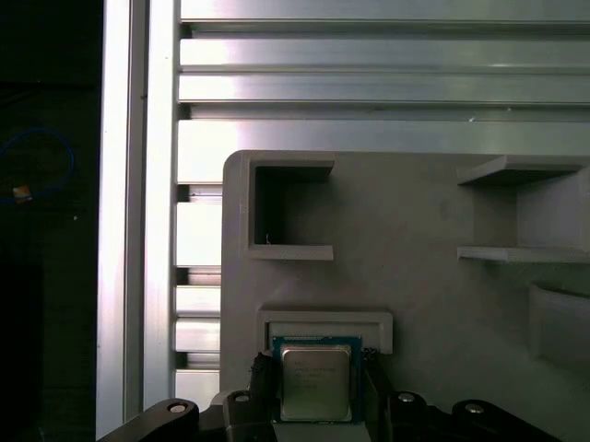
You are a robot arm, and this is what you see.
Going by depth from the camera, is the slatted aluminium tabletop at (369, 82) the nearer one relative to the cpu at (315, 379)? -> No.
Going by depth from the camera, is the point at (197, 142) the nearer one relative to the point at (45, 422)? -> Yes.
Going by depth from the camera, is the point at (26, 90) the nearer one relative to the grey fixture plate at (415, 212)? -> No.
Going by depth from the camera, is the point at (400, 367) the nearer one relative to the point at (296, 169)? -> No.
